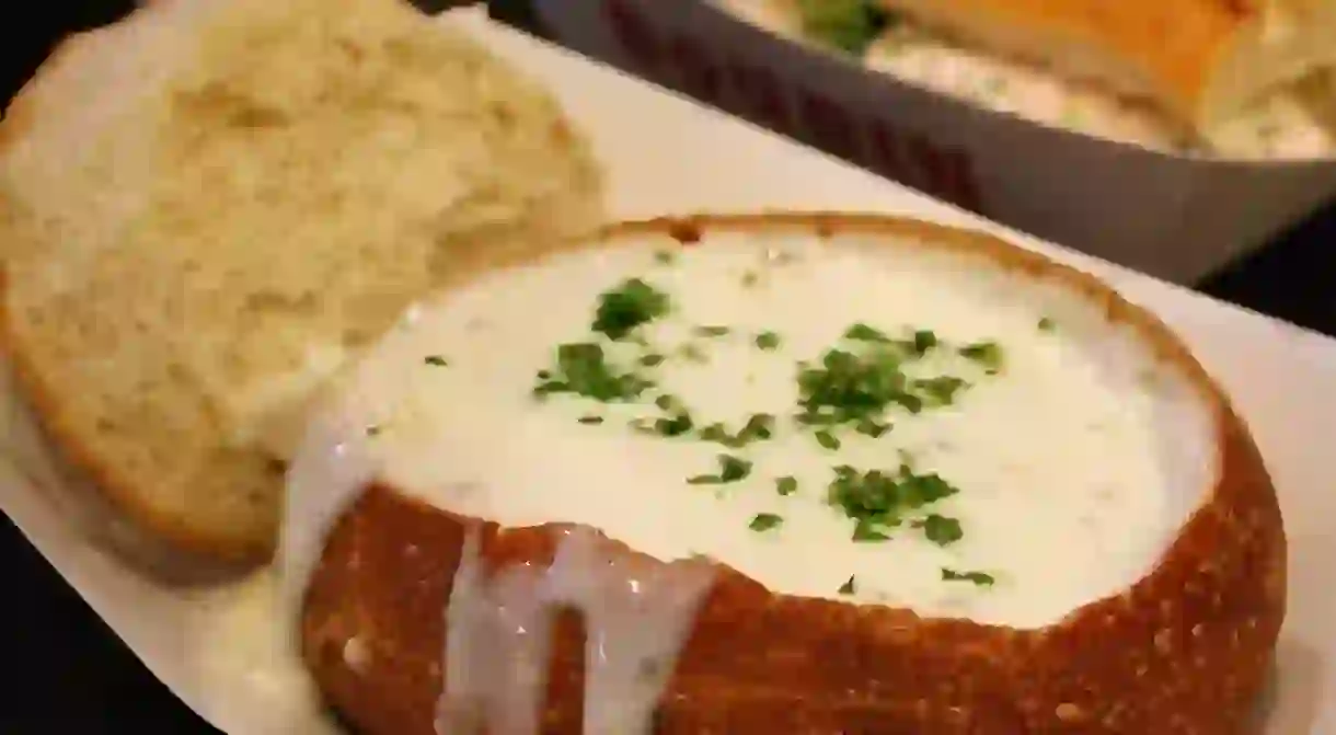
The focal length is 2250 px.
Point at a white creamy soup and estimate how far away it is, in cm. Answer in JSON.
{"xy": [784, 420], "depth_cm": 29.7}
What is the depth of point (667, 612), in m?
0.263
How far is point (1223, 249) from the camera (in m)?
0.393
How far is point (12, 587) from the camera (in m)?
0.327
